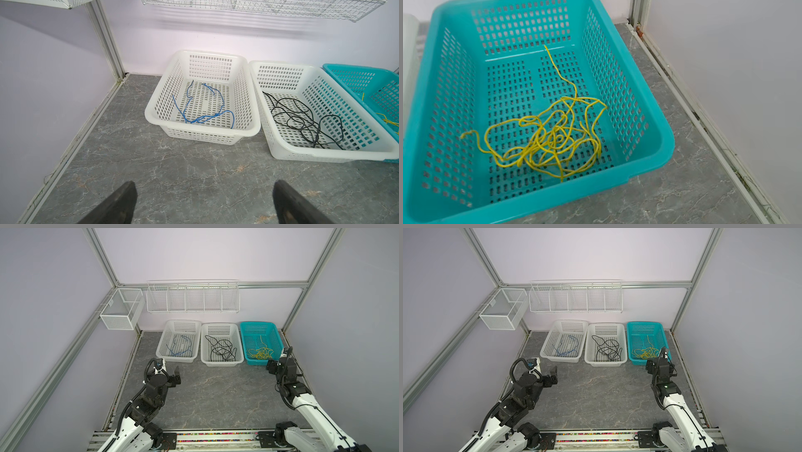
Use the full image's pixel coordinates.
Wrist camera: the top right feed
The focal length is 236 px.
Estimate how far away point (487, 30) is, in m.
0.422
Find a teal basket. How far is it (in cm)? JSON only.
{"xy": [447, 127], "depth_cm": 28.4}
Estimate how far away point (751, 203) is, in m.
0.322
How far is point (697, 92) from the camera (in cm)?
45.5
